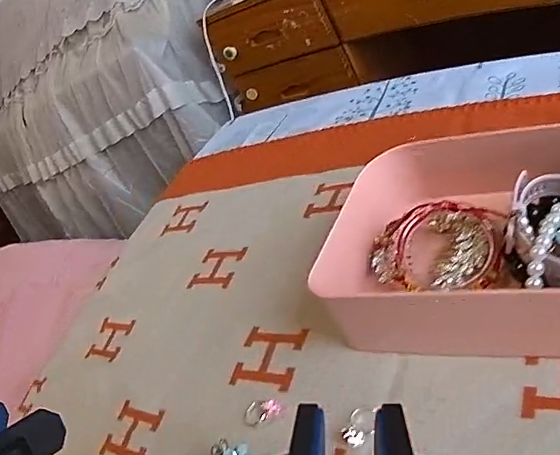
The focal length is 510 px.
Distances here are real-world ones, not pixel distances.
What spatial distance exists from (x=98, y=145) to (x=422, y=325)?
4.929 ft

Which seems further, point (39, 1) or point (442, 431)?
point (39, 1)

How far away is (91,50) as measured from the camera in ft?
4.502

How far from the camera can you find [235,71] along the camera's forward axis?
1.250 meters

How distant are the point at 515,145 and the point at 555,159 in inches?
1.02

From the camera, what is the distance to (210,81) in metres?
1.368

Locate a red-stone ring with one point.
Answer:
(270, 409)

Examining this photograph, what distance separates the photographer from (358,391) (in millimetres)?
248

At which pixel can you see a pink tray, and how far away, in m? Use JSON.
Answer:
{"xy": [479, 325], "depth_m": 0.211}

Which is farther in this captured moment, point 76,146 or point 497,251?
point 76,146

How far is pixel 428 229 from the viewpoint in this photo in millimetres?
306

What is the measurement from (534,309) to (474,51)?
3.138ft

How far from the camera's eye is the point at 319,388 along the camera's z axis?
26.1 centimetres

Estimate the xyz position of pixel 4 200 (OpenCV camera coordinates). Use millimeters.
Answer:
(-1330, -160, 2198)

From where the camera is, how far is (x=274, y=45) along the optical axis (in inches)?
45.35

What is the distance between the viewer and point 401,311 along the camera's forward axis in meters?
0.227

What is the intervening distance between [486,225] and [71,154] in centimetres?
160.6

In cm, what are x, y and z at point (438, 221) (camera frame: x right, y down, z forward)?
(9.6, -0.4, 29.8)
